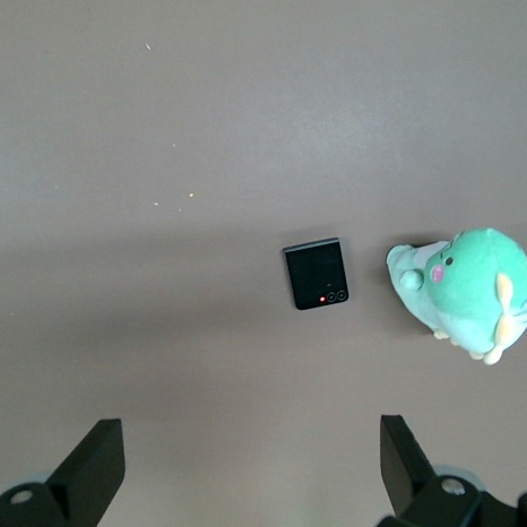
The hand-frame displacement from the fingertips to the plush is 182 mm right, 15 mm up and 232 mm forward.
